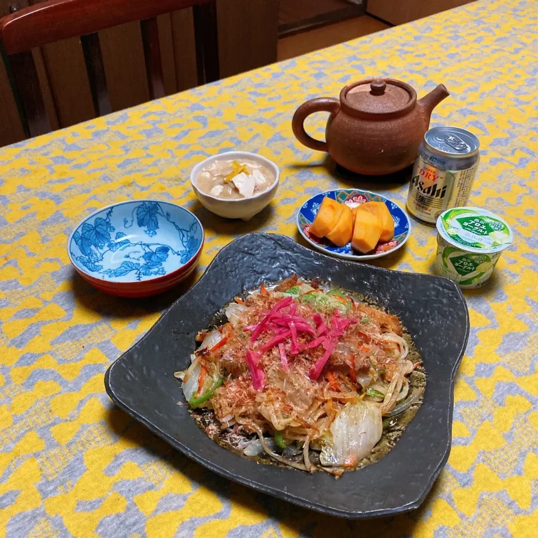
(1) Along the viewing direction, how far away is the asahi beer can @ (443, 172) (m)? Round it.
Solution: 0.76 m
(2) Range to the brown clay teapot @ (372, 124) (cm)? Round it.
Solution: 81 cm
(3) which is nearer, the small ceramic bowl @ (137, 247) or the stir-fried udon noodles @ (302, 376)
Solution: The stir-fried udon noodles
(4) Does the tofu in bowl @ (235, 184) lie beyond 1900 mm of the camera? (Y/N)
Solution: N
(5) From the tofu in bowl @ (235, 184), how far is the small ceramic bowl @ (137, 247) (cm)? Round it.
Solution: 12 cm
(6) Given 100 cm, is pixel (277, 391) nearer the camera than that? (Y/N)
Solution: Y
